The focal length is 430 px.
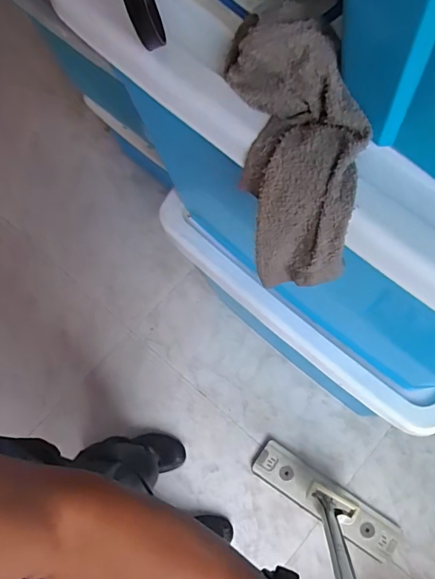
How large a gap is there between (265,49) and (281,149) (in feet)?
0.30

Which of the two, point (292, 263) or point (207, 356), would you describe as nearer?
point (292, 263)

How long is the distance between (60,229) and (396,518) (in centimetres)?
145.8

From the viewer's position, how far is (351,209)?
377 mm

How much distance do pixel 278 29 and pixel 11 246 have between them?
1.49 meters

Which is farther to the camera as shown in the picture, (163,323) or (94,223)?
(94,223)

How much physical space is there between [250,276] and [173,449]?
601 mm

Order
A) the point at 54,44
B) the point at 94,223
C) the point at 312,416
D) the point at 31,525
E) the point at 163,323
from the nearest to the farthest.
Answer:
the point at 31,525 < the point at 54,44 < the point at 312,416 < the point at 163,323 < the point at 94,223

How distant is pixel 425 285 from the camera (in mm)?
369

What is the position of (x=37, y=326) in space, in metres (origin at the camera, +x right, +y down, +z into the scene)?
(-0.563, 0.139, 1.451)

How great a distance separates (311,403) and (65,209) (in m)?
1.12

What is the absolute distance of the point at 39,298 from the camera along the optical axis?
59.25 inches

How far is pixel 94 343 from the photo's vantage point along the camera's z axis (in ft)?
4.50

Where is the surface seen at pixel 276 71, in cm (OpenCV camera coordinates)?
(5.9, -19.5, 41.8)

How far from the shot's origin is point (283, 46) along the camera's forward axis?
0.41 meters

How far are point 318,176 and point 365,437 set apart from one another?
1030 millimetres

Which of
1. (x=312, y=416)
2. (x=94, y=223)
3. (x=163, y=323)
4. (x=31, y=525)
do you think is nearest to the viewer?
(x=31, y=525)

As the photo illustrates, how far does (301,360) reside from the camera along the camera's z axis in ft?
4.20

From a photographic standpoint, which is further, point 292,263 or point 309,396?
point 309,396

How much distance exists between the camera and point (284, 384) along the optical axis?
126.1cm

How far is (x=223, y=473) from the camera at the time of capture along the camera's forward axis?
3.861ft

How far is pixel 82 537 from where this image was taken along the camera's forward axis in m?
0.27

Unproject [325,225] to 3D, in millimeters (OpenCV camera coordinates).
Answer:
(101, -54, 391)
